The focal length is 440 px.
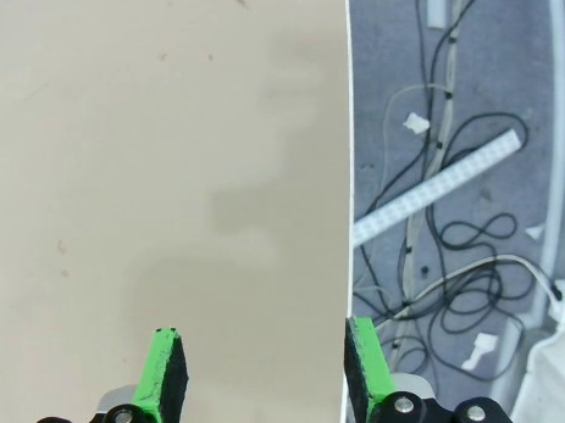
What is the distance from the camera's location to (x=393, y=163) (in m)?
1.113

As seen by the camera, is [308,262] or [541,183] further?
[541,183]

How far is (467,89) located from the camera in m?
1.069

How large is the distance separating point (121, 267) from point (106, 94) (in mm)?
135

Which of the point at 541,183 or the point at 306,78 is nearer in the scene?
the point at 306,78

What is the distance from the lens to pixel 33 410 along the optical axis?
35.5cm

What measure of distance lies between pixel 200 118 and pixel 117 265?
0.428 ft

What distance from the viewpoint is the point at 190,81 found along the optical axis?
30.6 centimetres

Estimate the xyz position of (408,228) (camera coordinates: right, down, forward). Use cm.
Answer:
(32.9, 4.1, 113.5)

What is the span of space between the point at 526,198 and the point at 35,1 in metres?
1.185

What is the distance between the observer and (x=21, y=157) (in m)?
0.326

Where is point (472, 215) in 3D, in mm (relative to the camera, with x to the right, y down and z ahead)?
(507, 2, 1116)

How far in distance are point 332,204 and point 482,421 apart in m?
0.219

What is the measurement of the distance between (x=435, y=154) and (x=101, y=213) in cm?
95.1

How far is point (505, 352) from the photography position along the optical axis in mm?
1171

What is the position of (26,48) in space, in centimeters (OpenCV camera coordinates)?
(-21.0, -14.2, 31.3)

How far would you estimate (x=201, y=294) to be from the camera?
0.325 m

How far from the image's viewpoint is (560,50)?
1.030 m

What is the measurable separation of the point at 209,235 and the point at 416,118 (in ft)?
2.967

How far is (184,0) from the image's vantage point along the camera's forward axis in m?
0.298

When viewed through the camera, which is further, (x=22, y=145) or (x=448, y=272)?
(x=448, y=272)
